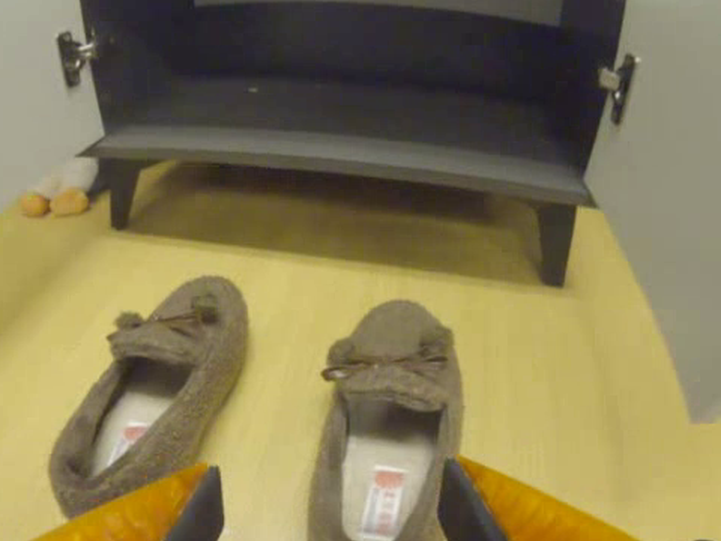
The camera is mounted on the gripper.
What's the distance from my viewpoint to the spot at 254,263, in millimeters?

461 millimeters

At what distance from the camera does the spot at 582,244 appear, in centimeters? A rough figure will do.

53 centimeters

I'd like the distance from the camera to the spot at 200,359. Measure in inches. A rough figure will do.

11 inches

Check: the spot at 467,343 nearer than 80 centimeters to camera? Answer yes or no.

Yes

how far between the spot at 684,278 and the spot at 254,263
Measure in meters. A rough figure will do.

0.37 meters

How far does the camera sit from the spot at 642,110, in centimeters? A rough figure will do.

27 centimeters

